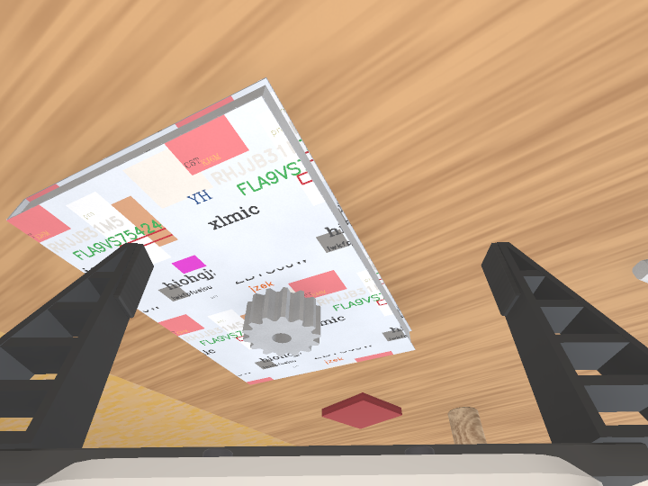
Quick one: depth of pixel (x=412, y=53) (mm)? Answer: 132mm
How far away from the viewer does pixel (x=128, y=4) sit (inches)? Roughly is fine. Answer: 5in
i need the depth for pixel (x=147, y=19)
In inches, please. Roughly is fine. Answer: 5in
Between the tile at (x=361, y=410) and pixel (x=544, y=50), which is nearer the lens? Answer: pixel (x=544, y=50)
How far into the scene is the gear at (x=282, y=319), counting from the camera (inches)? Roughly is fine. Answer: 8in
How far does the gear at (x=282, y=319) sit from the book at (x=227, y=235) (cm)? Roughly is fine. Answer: 5cm
